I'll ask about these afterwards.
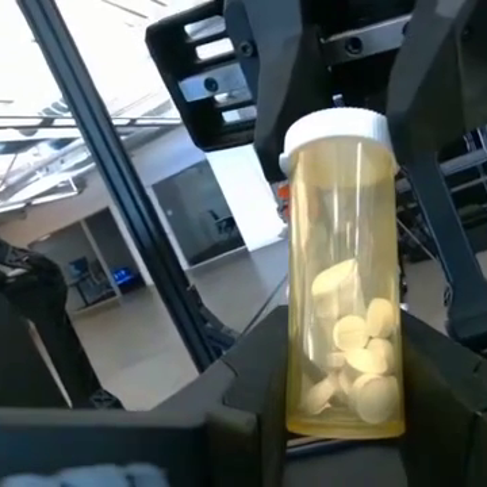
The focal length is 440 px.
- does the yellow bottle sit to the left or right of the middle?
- Right.
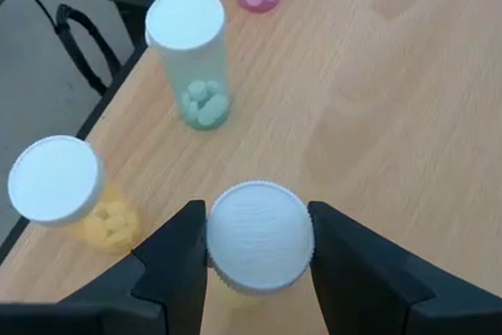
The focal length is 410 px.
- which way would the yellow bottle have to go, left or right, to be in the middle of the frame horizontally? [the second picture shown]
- Right.
